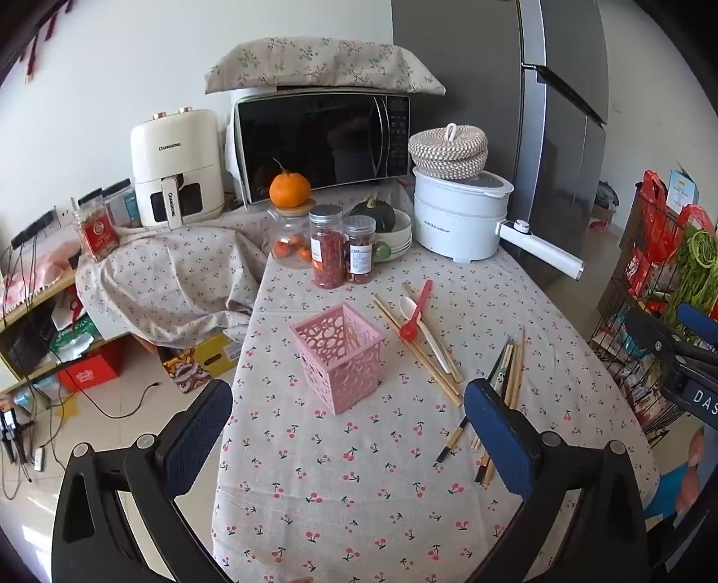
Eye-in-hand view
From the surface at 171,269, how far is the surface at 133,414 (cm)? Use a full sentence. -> The estimated distance from the surface at 133,414 to the surface at 171,269 is 48.8 cm.
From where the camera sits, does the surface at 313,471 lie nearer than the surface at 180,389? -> yes
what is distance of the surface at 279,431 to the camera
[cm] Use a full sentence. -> From the viewpoint of this photo, the surface at 279,431 is 30.2 cm away.
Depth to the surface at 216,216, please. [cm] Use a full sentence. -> Seen from the camera, the surface at 216,216 lies at a depth of 62.2 cm.
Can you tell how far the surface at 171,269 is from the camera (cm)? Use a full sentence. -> Relative to the camera, the surface at 171,269 sits at a depth of 54.9 cm.
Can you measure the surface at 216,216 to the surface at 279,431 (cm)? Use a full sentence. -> The actual distance between the surface at 216,216 and the surface at 279,431 is close to 55.8 cm.
